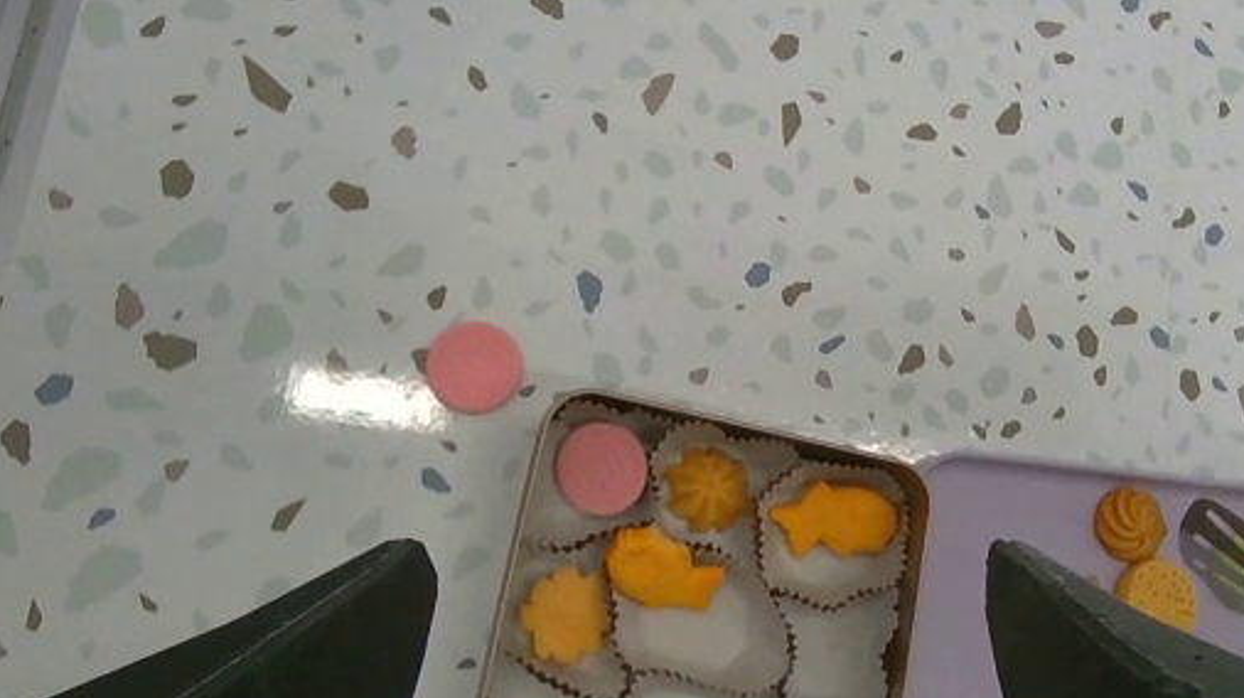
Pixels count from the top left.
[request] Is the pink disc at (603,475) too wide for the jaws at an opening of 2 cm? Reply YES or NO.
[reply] YES
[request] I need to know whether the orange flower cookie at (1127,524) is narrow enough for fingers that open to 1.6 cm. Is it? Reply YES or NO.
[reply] NO
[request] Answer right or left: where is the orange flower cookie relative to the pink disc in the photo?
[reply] right
